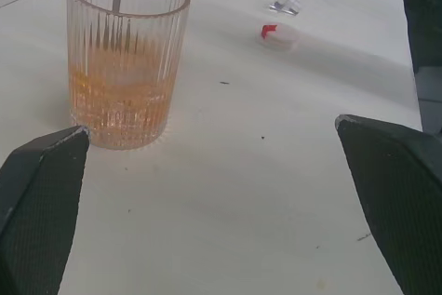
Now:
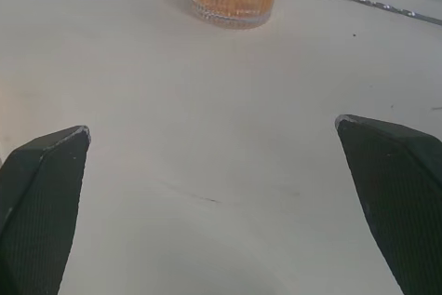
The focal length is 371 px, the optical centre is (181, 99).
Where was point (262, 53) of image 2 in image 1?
[162, 183]
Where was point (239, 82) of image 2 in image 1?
[136, 241]
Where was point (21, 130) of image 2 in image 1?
out of view
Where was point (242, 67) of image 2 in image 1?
[138, 212]
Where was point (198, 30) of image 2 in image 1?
hidden
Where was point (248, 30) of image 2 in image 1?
[143, 146]
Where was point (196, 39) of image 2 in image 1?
hidden
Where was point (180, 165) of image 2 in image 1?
out of view
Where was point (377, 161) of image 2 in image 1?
on the gripper
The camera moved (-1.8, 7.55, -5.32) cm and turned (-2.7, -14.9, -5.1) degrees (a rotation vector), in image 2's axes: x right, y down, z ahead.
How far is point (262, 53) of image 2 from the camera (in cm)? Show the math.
Same point in image 1: (162, 183)
Lens distortion: small
With the camera's turn undone = (162, 183) rotated by (2.7, 14.9, 5.1) degrees = (252, 168)
Disparity in y = 168 - 53 = 115 px
Pixels from centre = 168 - 99 = 69 px
Depth = (focal length · move down - pixels from centre · move ahead) / disparity = (371 · 7.55 - 69 · (-5.32)) / 115 = (2801.05 - (-367.08)) / 115 = 3168.13 / 115 = 27.5 cm
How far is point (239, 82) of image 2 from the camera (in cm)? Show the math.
Same point in image 1: (136, 241)
Lens distortion: small
With the camera's turn undone = (136, 241) rotated by (2.7, 14.9, 5.1) degrees = (221, 221)
Disparity in y = 221 - 82 = 139 px
Pixels from centre = 221 - 99 = 122 px
Depth = (focal length · move down - pixels from centre · move ahead) / disparity = (371 · 7.55 - 122 · (-5.32)) / 139 = (2801.05 - (-649.04)) / 139 = 3450.09 / 139 = 24.8 cm
